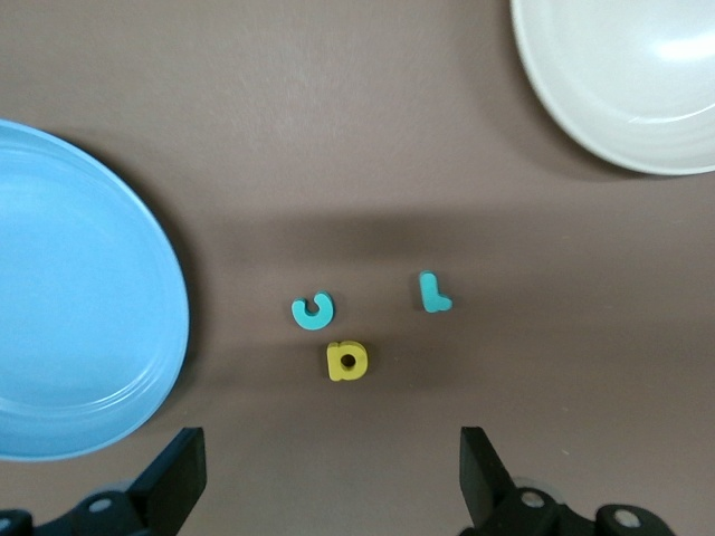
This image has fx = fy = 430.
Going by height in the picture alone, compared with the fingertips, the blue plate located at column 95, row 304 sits higher.
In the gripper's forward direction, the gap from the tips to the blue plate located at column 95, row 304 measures 3.8 inches.
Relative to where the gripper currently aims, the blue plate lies 5.9 inches left and 1.4 inches up.
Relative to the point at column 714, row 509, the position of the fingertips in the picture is higher.
